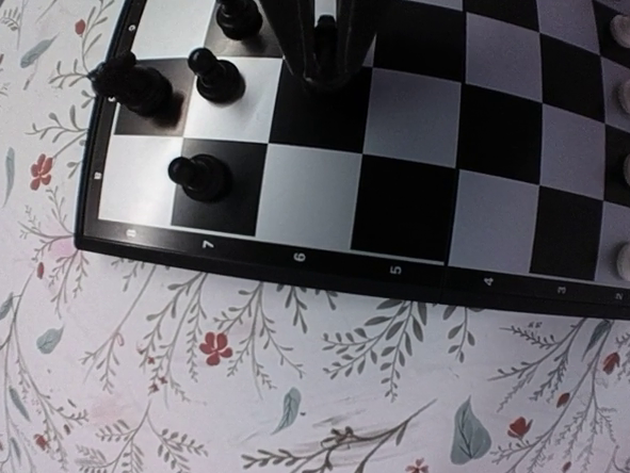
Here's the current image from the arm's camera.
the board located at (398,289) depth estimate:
0.12 m
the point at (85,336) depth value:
0.14 m
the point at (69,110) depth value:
0.14 m
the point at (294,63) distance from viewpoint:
0.09 m
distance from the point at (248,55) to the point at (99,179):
0.07 m
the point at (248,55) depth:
0.12 m
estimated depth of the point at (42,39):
0.14 m
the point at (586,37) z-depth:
0.11 m
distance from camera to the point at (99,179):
0.12 m
